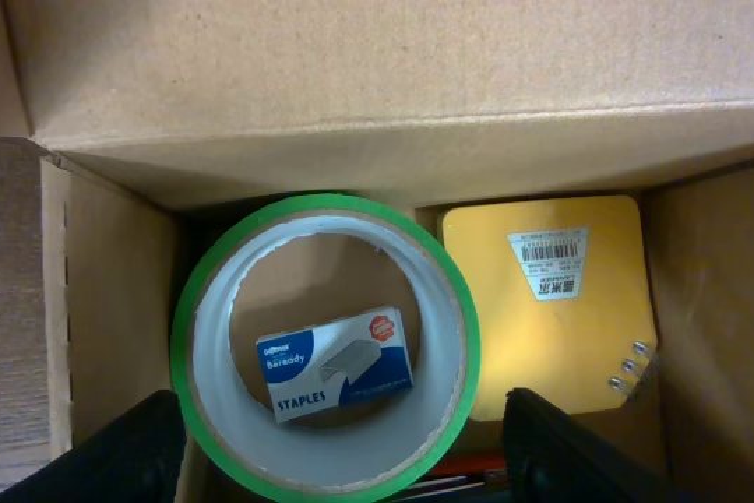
How far in the gripper's pointing direction does the cardboard box located at (x=423, y=104) lie beyond the fingertips? Roughly is fine. Answer in a sentence.
Answer: Ignoring sideways offset, the cardboard box located at (x=423, y=104) is ahead of the fingertips along the gripper's pointing direction by 2 cm.
gripper has to go left to reach the cardboard box located at (x=423, y=104)?
Answer: No
What is the two-direction offset between the gripper axis and the tape roll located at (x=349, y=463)? Roughly is fine. Answer in a sentence.
Answer: The sideways and vertical offset from the gripper's axis to the tape roll is 0 cm right and 5 cm down.
